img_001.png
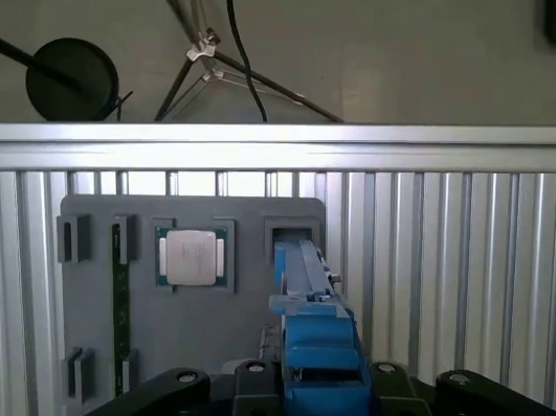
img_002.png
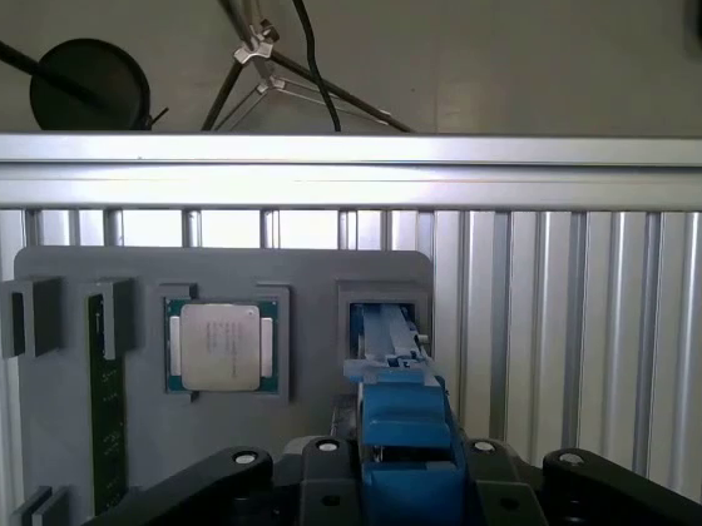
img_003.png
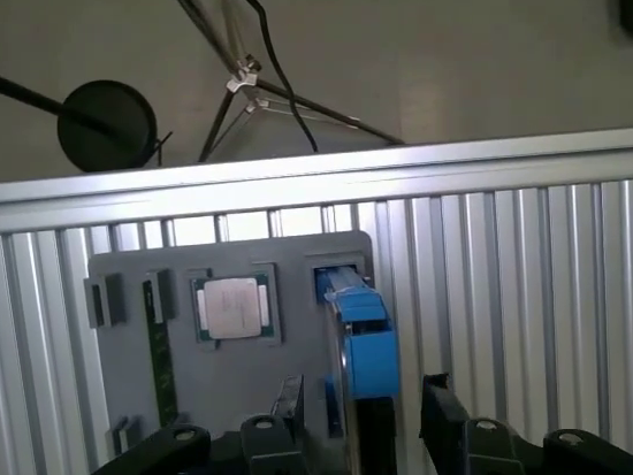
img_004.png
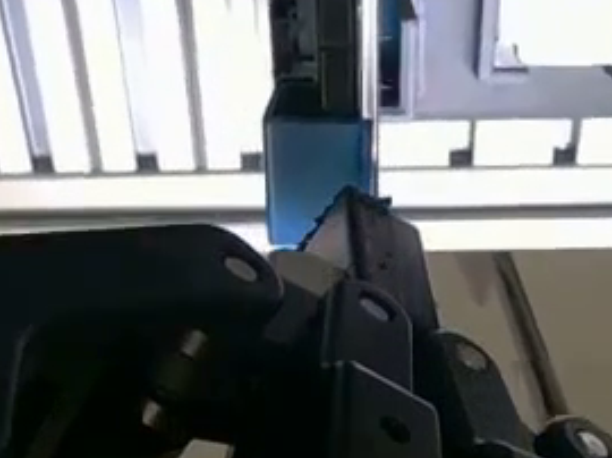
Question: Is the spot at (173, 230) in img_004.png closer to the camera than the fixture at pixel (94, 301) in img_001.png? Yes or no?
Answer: Yes

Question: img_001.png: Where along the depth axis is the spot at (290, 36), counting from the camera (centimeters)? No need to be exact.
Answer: ~113 centimetres

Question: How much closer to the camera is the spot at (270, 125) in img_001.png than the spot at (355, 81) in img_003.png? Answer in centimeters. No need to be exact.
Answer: 80 centimetres

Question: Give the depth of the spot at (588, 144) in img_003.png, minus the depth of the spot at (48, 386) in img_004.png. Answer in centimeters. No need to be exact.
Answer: 25 centimetres

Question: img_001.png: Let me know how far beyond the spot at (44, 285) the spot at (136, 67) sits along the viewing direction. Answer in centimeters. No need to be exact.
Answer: ~78 centimetres

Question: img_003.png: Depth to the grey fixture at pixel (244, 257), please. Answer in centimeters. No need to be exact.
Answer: ~33 centimetres

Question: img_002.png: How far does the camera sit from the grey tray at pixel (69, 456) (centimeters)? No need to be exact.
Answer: ~24 centimetres

